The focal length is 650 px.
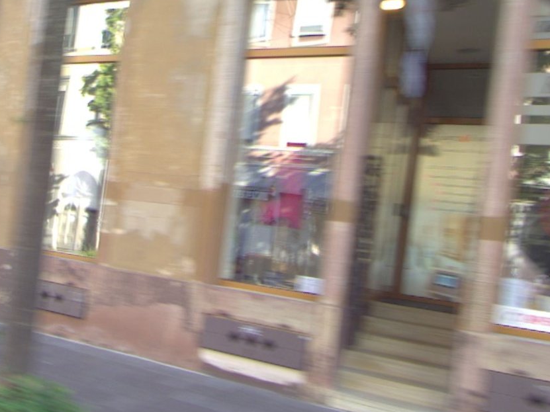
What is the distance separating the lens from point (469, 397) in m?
5.53

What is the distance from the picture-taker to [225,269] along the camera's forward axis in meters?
6.69

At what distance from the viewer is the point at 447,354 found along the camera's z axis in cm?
655

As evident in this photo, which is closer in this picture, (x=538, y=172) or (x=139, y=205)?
(x=139, y=205)

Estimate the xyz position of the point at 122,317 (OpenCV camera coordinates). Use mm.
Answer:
(-1591, 1120, 6654)

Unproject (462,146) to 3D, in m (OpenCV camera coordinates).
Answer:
(2.26, -0.70, 8.86)

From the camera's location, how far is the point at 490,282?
5.57 meters

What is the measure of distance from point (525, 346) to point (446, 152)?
390cm

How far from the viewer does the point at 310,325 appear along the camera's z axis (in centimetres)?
597

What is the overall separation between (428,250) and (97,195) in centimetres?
426

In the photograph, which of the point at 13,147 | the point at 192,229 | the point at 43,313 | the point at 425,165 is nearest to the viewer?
the point at 43,313

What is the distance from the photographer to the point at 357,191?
19.8 feet

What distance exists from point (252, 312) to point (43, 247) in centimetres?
305

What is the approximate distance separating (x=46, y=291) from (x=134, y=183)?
3412 mm

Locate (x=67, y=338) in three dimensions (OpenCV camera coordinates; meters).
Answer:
(-2.25, 1.39, 6.83)

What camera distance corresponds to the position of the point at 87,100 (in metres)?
9.35

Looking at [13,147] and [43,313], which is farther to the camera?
[13,147]

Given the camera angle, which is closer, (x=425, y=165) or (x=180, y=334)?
(x=180, y=334)

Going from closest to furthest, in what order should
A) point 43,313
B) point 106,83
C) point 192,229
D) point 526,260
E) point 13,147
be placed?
point 43,313, point 526,260, point 192,229, point 13,147, point 106,83

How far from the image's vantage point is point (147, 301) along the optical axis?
6546 mm

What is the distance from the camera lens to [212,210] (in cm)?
640

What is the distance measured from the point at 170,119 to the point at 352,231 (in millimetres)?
2149

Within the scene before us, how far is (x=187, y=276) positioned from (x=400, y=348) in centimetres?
217
